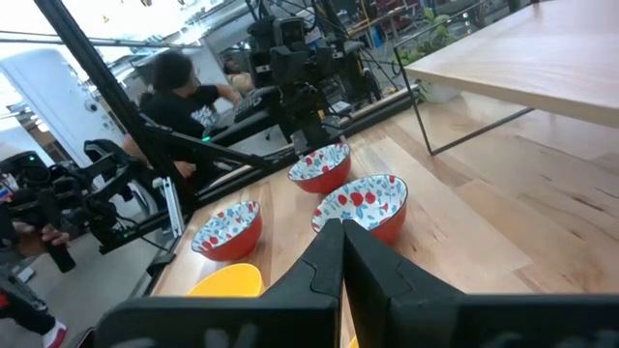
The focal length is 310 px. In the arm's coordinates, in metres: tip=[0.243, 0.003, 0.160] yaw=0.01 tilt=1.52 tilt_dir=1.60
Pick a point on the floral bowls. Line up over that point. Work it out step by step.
Floral bowls: at (363, 205)
Where the gripper would land: below the image
Gap right in the image ~ -0.001 m
Gap up in the image ~ 0.275 m
Image right, in the arm's axes = (cos(yaw), sin(yaw)) = (cos(0.01), sin(0.01)) = (1.000, 0.010)
Image up, in the arm's axes = (-sin(yaw), cos(yaw)) = (-0.010, 1.000)
Move = gap right * image right + gap up * image up = -0.001 * (1.000, 0.010) + 0.275 * (-0.010, 1.000) = (-0.004, 0.275) m
Target = tip + move = (0.243, 0.003) + (-0.004, 0.275) = (0.239, 0.278) m
Distance to move = sqrt((-0.004)**2 + 0.275**2) = 0.275 m
Already lined up (within 0.02 m)? 0.275 >= 0.02, so no
